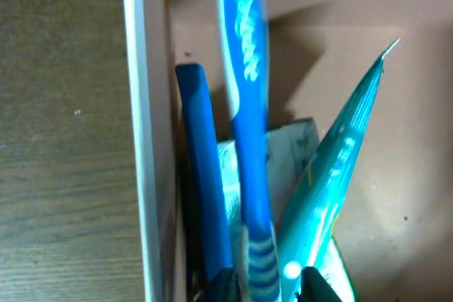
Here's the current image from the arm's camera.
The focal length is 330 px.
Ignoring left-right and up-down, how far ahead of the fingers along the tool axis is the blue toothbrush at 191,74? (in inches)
2.1 in
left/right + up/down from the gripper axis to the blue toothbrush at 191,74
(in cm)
2.9 cm to the left; 5.0 cm up
